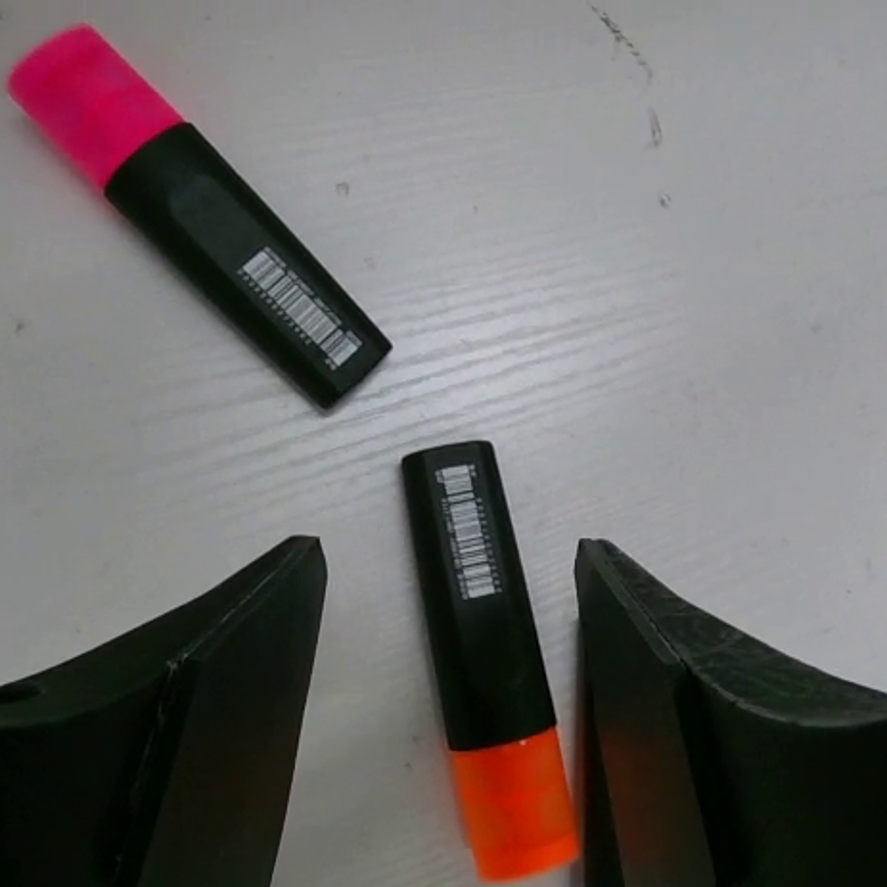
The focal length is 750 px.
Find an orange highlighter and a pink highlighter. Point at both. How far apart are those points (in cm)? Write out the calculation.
Orange highlighter: pixel (499, 713), depth ≈ 17.9 cm
Pink highlighter: pixel (85, 96), depth ≈ 17.1 cm
Difference in the image plane ≈ 17.3 cm
Depth difference = 17.9 - 17.1 = 0.8 cm
Distance = √(difference in the image plane² + depth difference²) = √(17.3² + 0.8²) = 17.3 cm
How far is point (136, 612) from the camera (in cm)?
17.8
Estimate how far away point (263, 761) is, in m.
0.11
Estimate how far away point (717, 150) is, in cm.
22.4
